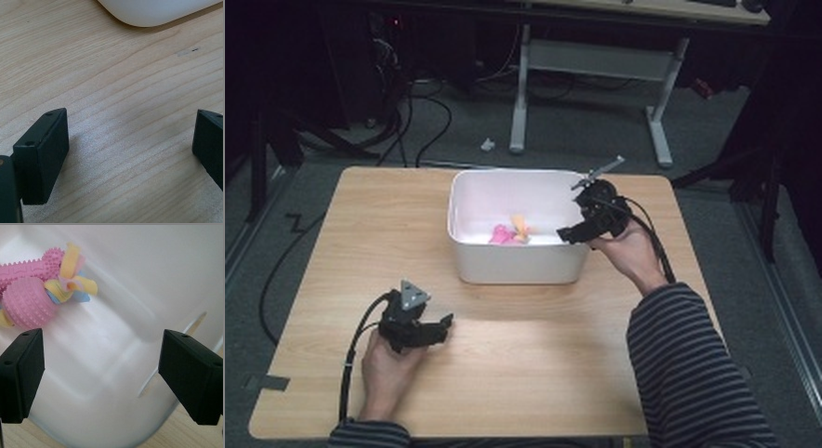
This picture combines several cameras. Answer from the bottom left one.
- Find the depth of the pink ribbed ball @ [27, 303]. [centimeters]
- ~19.1 cm.
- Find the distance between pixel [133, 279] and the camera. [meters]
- ~0.254 m.
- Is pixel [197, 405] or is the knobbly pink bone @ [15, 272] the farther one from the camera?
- The knobbly pink bone @ [15, 272].
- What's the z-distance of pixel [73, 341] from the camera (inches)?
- ~9.5 in.
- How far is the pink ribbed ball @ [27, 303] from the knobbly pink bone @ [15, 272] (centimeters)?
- ~6.0 cm.
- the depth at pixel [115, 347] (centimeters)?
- ~24.8 cm.
